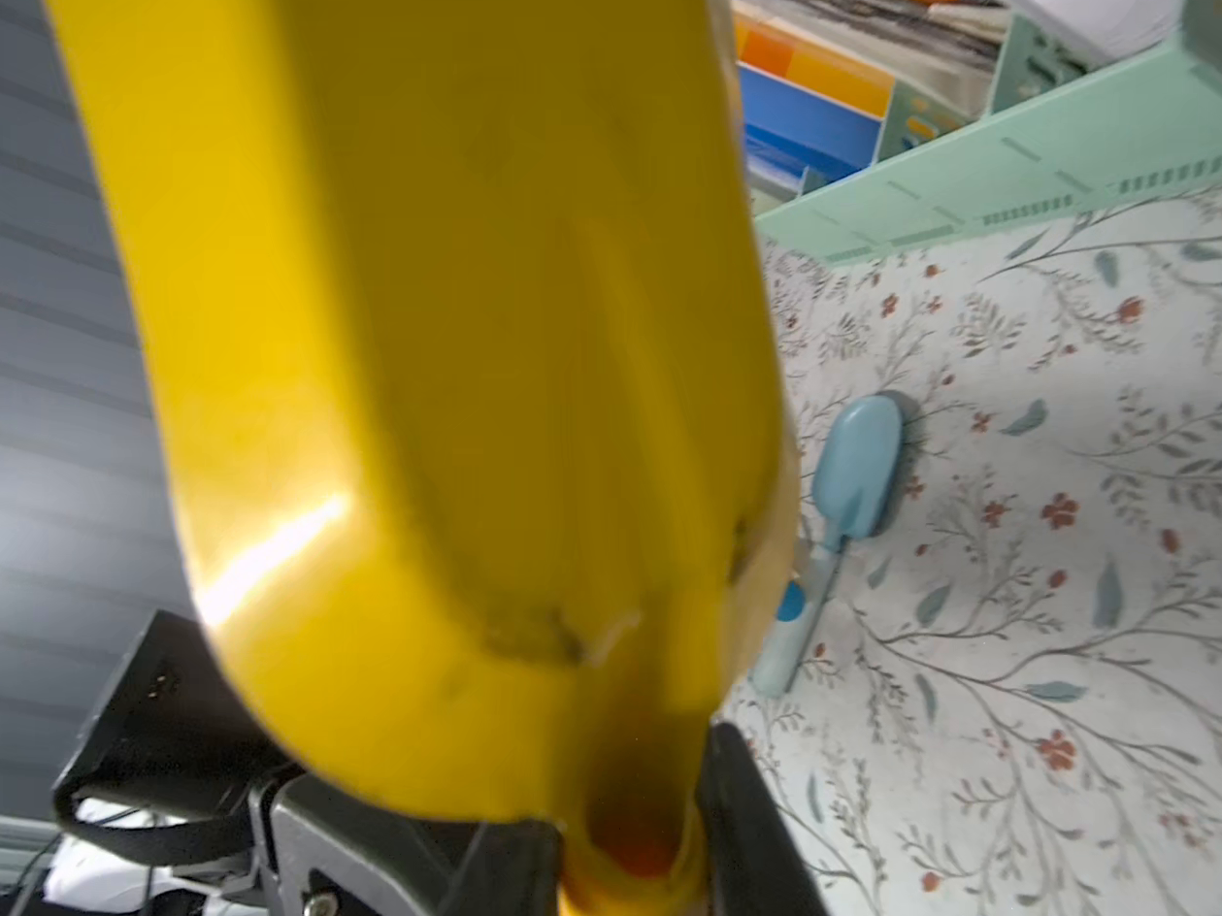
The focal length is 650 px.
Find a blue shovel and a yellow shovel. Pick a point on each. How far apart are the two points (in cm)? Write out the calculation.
Blue shovel: pixel (854, 475), depth ≈ 43.6 cm
Yellow shovel: pixel (388, 26), depth ≈ 5.3 cm
Offset in the image plane ≈ 18.3 cm
Depth offset = 43.6 − 5.3 = 38.3 cm
Straight-line distance = √(offset in the image plane² + depth offset²) = √(18.3² + 38.3²) = 42.4 cm
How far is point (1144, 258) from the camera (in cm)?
30.8
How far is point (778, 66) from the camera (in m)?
0.412
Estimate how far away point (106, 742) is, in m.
0.223
